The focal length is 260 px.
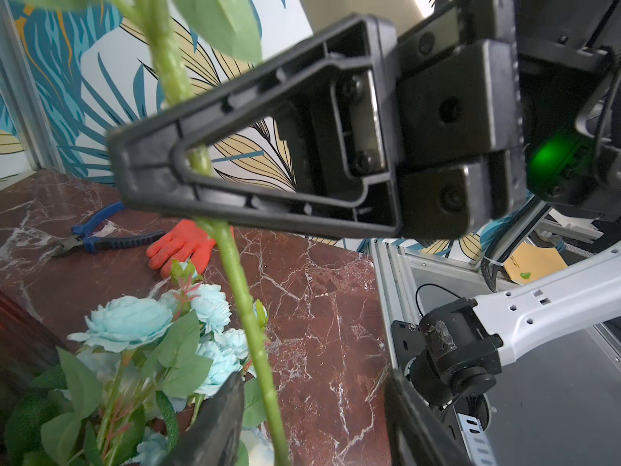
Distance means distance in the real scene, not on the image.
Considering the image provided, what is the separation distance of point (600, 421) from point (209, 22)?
713mm

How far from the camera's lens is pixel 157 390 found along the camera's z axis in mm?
233

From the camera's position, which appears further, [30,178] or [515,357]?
[30,178]

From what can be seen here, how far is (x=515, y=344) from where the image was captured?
27.8 centimetres

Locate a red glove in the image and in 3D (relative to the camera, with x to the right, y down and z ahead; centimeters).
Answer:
(179,246), at (-22.9, 2.2, 46.1)

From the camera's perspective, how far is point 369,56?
0.079 meters

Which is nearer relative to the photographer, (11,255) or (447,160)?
(447,160)

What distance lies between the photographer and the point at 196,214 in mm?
68

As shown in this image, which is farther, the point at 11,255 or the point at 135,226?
the point at 135,226

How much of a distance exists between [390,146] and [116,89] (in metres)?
0.596

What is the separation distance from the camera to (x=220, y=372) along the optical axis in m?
0.257

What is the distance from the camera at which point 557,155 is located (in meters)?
0.145

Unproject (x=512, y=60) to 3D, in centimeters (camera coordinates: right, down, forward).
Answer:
(5.7, -4.5, 7.2)

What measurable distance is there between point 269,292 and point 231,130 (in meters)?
0.405

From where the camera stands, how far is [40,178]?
20.19 inches

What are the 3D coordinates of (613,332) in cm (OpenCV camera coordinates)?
(69.4, 21.5, 58.7)

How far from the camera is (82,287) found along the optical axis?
378 millimetres

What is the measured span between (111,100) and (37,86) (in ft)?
0.445
